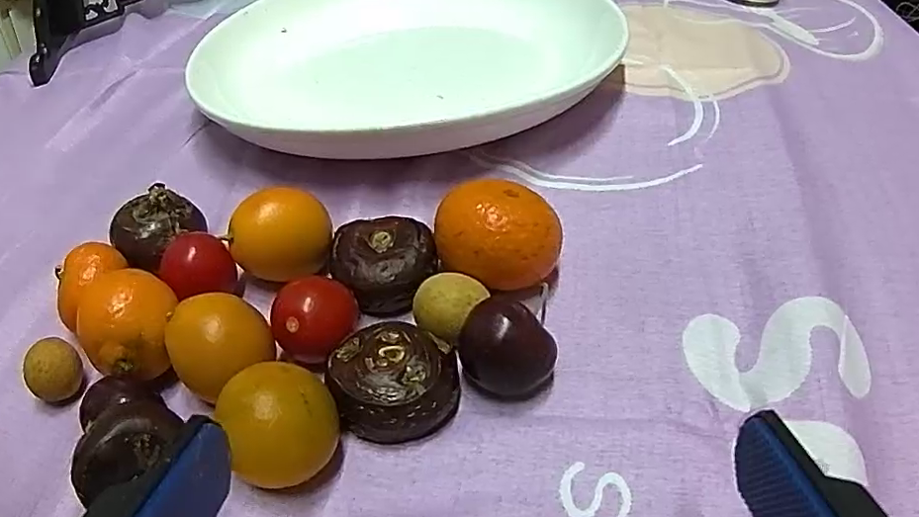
How wide does the dark round fruit located at column 506, row 352 measure?
28 mm
For the log: distance between the dark round fruit located at column 506, row 352 and the white oval plate located at column 397, row 57?
249 mm
Which of these two is further from the camera: the small yellow fruit located at column 50, row 370, the white oval plate?
the white oval plate
